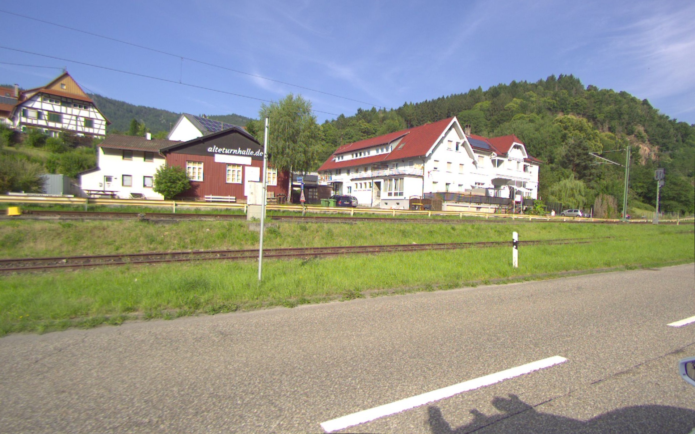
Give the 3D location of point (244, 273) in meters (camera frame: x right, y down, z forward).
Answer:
(-2.13, 1.04, 7.16)

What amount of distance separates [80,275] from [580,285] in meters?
11.0

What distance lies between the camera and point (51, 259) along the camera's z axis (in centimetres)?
934

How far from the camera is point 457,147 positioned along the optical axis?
47270 millimetres

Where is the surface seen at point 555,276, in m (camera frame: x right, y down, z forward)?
(5.58, 1.48, 9.69)

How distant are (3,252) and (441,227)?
1820 centimetres

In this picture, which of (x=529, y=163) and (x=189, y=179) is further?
(x=529, y=163)

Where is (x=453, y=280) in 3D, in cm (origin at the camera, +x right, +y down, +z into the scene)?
(242, 136, 834)

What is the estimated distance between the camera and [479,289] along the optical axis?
763 cm

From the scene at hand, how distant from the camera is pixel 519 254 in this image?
13.0m

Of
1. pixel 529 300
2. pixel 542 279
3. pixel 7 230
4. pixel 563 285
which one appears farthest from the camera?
pixel 7 230

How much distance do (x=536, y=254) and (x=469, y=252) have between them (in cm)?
235

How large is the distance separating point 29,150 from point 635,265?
58044 mm

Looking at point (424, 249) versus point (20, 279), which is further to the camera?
point (424, 249)

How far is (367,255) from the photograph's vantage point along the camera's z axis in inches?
441

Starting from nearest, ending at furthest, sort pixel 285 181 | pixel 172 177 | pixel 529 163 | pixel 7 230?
pixel 7 230, pixel 172 177, pixel 285 181, pixel 529 163

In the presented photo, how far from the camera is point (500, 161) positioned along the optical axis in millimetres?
51210

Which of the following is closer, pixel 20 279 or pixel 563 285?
pixel 20 279

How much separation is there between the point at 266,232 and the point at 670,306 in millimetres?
11970

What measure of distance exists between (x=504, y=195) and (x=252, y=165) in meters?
33.0

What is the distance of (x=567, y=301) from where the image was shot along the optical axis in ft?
21.8

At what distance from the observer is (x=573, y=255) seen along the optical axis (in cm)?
1267

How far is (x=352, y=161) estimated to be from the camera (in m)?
56.1
